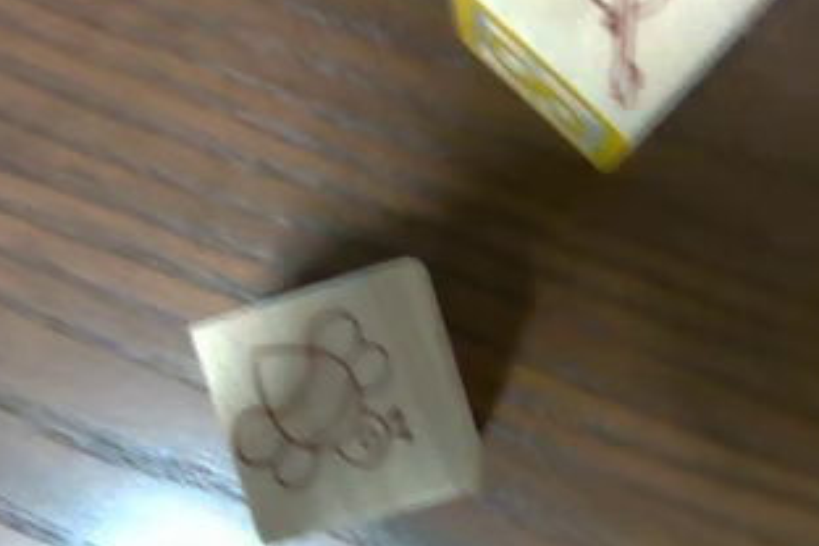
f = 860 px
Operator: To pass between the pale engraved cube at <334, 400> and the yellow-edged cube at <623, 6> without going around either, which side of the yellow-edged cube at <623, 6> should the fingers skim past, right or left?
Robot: left
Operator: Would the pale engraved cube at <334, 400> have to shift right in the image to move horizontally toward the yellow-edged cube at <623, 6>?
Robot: yes
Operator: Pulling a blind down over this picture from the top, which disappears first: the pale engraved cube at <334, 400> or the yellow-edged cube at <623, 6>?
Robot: the yellow-edged cube
